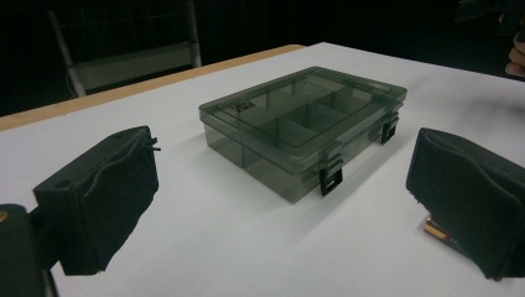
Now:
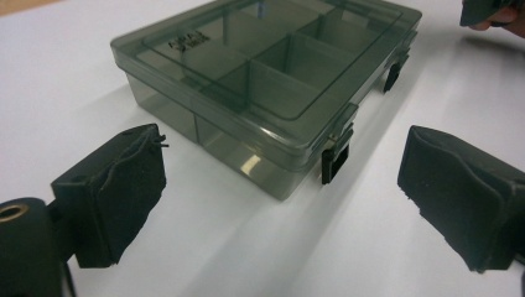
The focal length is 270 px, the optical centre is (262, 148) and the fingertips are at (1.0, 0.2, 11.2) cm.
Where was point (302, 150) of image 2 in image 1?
[300, 161]
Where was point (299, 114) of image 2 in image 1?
[301, 144]
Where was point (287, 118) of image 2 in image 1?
[294, 145]
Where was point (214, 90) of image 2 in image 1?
[256, 132]
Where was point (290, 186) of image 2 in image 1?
[297, 192]
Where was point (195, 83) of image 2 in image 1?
[245, 128]
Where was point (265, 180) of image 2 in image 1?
[284, 190]
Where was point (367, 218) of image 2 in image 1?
[352, 219]
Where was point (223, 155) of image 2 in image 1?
[259, 175]
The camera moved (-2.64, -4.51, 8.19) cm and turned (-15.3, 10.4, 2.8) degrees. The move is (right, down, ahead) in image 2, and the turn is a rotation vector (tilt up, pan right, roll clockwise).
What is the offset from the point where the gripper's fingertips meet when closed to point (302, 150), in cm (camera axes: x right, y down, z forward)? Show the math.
In image 1: (300, 161)
Lens distortion: small
Corrected for the turn = (300, 161) rotated by (15.3, -10.4, -2.8) degrees = (250, 87)
Parallax in y = 87 - 150 = -63 px
Pixels from centre = 87 - 148 = -61 px
Depth = (focal length * move down - pixels from centre * move ahead) / parallax = (270 * (-4.51) - (-61) * 8.19) / (-63) = (-1217.7 - (-499.59)) / (-63) = -718.11 / (-63) = 11.4 cm
Right of the camera = (x - centre x) * depth / focal length = (302 - 262) * 11.4 / 270 = 1.7 cm
Down from the camera = (y - centre y) * depth / focal length = (150 - 148) * 11.4 / 270 = 0.1 cm
Offset = (right, down, depth) - fingertips = (1.7, 0.1, 11.4) - (1.0, 0.2, 11.2) = (0.7, -0.1, 0.2) cm
Between the fingers? yes
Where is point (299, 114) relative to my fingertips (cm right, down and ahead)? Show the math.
In image 1: (301, 144)
Lens distortion: small
Corrected for the turn = (301, 144) rotated by (15.3, -10.4, -2.8) degrees = (250, 69)
Parallax in x = 250 - 299 = -49 px
Pixels from centre = 250 - 262 = -12 px
Depth = (focal length * move right - pixels from centre * move ahead) / parallax = (270 * (-2.64) - (-12) * 8.19) / (-49) = (-712.8 - (-98.28)) / (-49) = -614.52 / (-49) = 12.5 cm
Right of the camera = (x - centre x) * depth / focal length = (299 - 262) * 12.5 / 270 = 1.7 cm
Down from the camera = (y - centre y) * depth / focal length = (114 - 148) * 12.5 / 270 = -1.6 cm
Offset = (right, down, depth) - fingertips = (1.7, -1.6, 12.5) - (1.0, 0.2, 11.2) = (0.7, -1.8, 1.3) cm
Between the fingers? no
